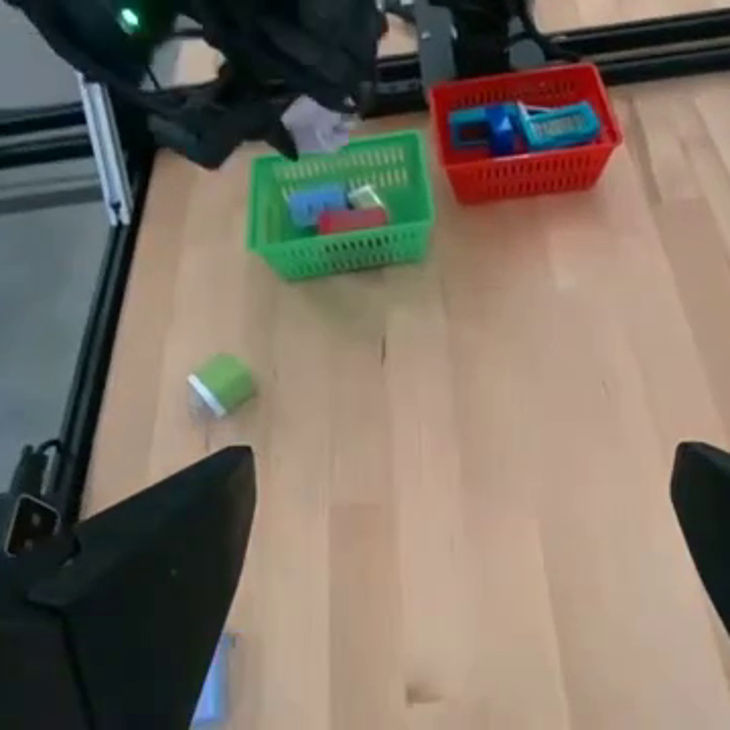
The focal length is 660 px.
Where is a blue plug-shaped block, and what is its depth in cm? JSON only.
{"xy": [317, 199], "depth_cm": 55.7}
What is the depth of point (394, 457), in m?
0.48
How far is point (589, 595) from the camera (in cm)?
41.5
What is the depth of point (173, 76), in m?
0.75
